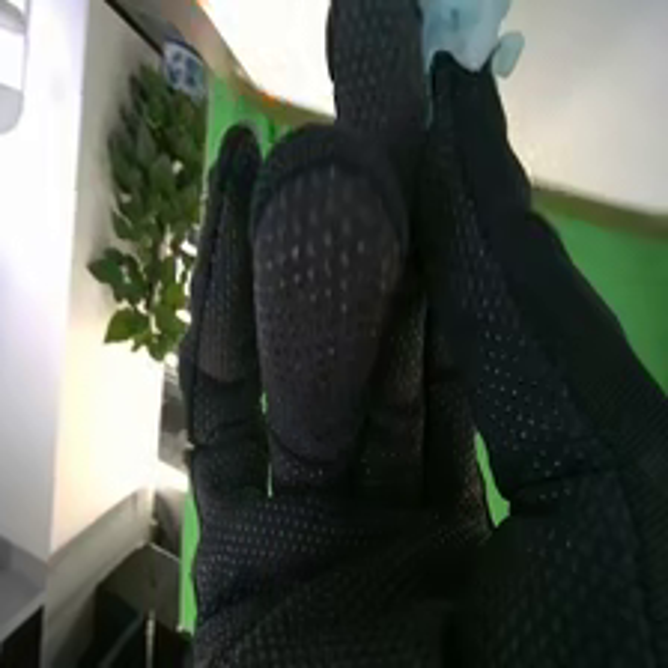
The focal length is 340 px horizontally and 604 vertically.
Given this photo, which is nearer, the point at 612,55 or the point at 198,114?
the point at 612,55

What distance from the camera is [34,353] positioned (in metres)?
2.30

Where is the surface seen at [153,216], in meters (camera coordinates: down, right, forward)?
(-0.498, -1.405, 2.560)

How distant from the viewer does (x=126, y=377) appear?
9.244 feet

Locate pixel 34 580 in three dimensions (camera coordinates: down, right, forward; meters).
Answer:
(0.987, -2.143, 2.366)

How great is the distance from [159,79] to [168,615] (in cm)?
242.3

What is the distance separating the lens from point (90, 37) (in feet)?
7.22

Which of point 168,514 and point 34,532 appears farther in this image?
point 168,514

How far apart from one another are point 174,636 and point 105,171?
6.879 feet

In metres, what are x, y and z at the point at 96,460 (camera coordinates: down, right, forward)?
(0.572, -1.898, 2.635)

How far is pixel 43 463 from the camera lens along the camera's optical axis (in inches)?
91.75

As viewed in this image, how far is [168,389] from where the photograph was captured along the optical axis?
11.651ft

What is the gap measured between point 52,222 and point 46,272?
0.653 feet

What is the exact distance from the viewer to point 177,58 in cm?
240.0

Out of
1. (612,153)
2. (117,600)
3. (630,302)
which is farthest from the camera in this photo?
(117,600)

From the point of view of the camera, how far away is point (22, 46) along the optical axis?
2.02m

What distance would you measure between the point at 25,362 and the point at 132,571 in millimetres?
1314

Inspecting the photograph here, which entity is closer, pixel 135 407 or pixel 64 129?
pixel 64 129

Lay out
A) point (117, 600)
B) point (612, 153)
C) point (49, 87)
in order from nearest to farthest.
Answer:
point (612, 153) < point (49, 87) < point (117, 600)

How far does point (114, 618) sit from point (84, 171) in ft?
6.60

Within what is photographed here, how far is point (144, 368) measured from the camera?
2998 mm

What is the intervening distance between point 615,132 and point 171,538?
3.81 metres

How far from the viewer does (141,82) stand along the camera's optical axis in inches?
101.33
